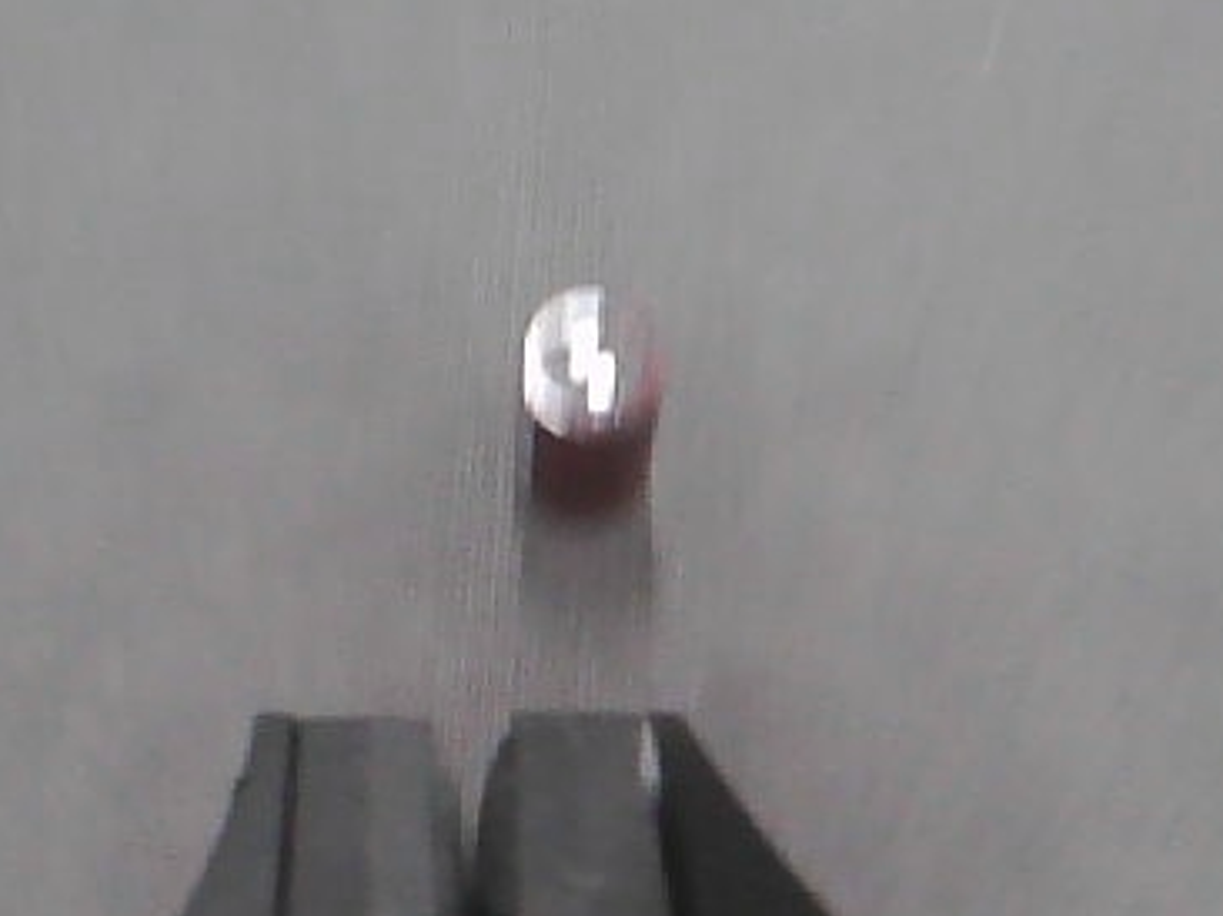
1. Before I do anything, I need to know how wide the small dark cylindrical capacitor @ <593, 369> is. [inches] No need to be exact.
Something like 1 in.
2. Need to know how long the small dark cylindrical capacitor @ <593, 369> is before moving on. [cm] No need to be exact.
It's 5 cm long.
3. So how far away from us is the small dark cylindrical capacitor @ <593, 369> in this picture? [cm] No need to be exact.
Around 36 cm.
